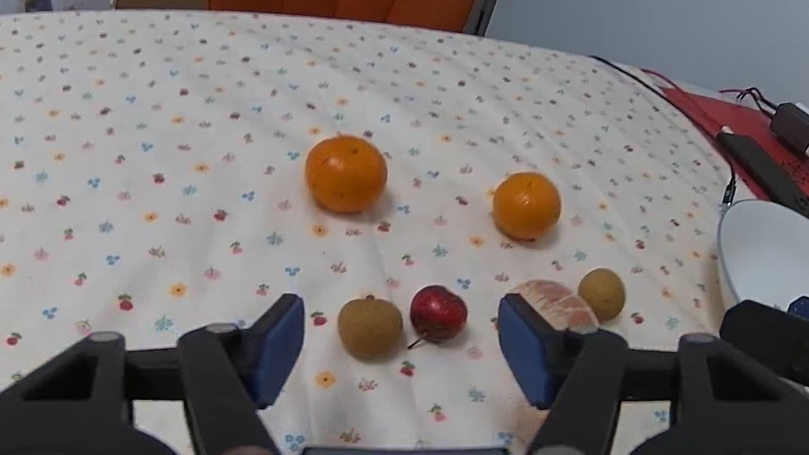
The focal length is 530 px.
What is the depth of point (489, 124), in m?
0.405
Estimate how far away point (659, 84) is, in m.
0.591
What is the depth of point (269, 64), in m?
0.400
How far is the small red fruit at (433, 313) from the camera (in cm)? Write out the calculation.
Actual span ≈ 2.6 cm
Edges: (412, 299), (460, 330)
Span in pixels = √((460 - 412)² + (330 - 299)²) = 57 px
Depth = focal length · actual span / span in pixels = 530 · 2.6 / 57 = 24.2 cm
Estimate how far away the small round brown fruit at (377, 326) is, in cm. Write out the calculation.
Actual span ≈ 2.7 cm
Edges: (339, 333), (402, 323)
Span in pixels = √((402 - 339)² + (333 - 323)²) = 64 px
Depth = focal length · actual span / span in pixels = 530 · 2.7 / 64 = 22.4 cm
